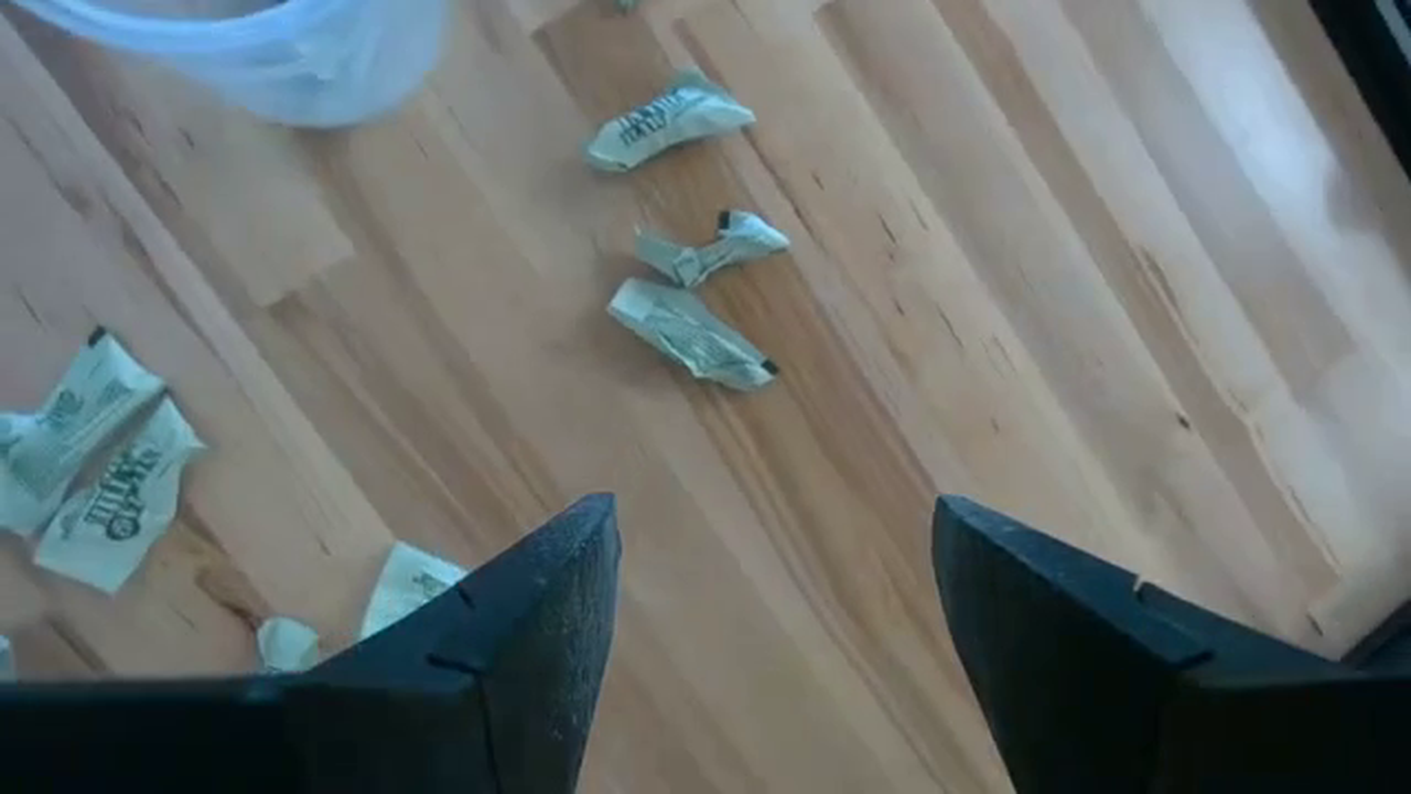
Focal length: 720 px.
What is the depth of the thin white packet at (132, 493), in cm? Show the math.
Actual size ≈ 5.8 cm
Opposite edges: (68, 577), (187, 424)
Size in the image = sqrt((187 - 68)^2 + (577 - 424)^2) = 194 px
Distance from the camera = focal length * actual size / size in the image = 720 * 5.8 / 194 = 21.5 cm
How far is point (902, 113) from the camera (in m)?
0.26
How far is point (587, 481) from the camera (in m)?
0.25
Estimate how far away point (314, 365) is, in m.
0.23
